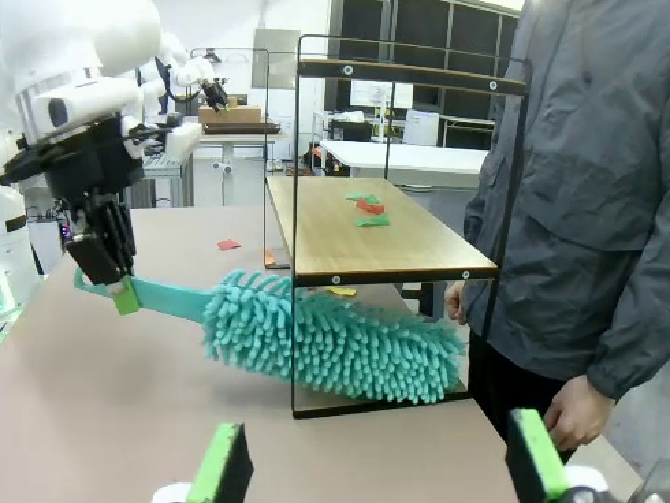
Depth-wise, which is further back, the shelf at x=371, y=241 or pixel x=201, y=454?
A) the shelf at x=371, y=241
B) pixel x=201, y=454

A

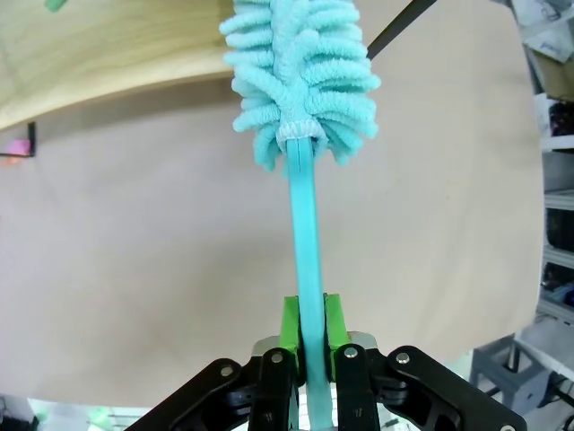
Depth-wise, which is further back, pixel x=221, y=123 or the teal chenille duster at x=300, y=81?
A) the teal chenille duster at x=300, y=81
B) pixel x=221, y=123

B

